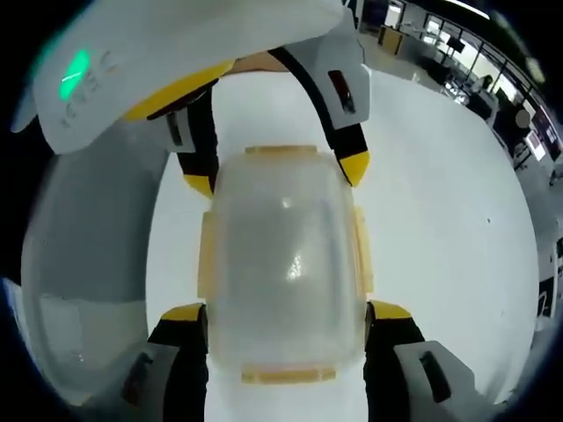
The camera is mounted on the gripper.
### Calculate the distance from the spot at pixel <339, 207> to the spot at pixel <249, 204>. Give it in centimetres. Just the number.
7

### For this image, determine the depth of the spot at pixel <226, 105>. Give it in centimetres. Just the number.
29

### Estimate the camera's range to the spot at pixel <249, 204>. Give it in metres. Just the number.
0.15

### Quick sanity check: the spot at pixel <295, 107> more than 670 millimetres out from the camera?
no

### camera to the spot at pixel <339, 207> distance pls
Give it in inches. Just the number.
6

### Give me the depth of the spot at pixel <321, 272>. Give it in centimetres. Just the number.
14

